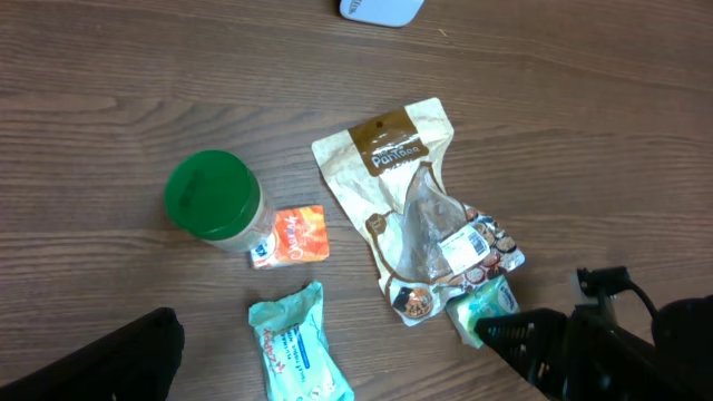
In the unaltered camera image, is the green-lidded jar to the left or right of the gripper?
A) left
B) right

A

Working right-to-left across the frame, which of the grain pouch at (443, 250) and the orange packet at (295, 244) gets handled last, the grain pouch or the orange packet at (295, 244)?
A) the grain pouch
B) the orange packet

B

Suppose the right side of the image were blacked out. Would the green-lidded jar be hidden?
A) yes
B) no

B

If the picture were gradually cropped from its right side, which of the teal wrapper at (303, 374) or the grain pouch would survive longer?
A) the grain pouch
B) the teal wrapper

B

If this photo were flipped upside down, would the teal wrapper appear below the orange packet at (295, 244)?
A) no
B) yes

A

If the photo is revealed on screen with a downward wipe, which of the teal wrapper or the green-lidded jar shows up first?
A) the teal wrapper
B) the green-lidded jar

B

